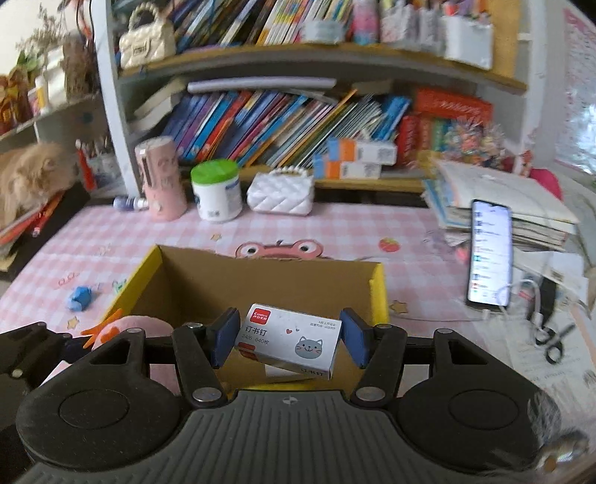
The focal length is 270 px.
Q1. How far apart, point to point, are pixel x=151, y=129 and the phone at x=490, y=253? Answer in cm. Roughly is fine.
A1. Looks like 75 cm.

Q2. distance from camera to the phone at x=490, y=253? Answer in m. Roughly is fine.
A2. It's roughly 0.33 m from the lens.

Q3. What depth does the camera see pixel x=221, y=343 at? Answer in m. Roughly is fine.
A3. It's roughly 0.10 m from the lens.

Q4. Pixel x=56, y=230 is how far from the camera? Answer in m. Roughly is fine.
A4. The camera is 0.55 m from pixel x=56, y=230.

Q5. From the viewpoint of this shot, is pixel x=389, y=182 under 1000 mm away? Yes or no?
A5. yes

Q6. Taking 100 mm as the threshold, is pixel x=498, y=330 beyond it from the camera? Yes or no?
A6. yes

